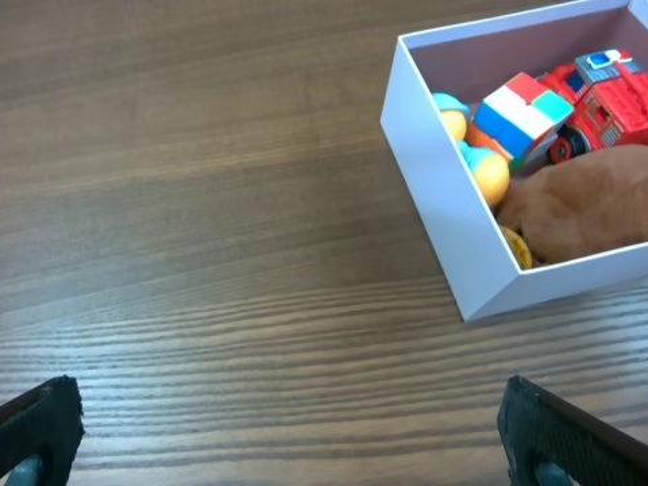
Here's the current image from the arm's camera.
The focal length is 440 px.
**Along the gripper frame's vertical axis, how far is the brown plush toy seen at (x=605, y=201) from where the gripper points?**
2.5 centimetres down.

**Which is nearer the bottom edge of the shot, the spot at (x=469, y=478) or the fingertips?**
The spot at (x=469, y=478).

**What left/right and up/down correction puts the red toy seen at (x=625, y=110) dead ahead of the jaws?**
23.3 centimetres right and 2.3 centimetres up.

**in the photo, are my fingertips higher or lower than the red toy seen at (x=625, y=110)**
Lower.

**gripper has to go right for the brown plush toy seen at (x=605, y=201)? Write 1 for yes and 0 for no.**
1

